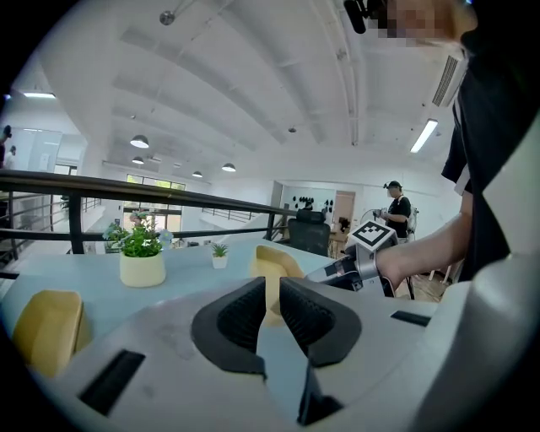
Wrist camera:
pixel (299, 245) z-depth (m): 1.36
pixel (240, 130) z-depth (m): 3.95
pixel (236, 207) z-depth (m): 0.92
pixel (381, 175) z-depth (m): 3.11
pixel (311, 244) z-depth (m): 1.38
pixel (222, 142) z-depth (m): 4.52
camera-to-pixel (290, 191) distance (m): 6.23
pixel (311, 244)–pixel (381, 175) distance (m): 3.70
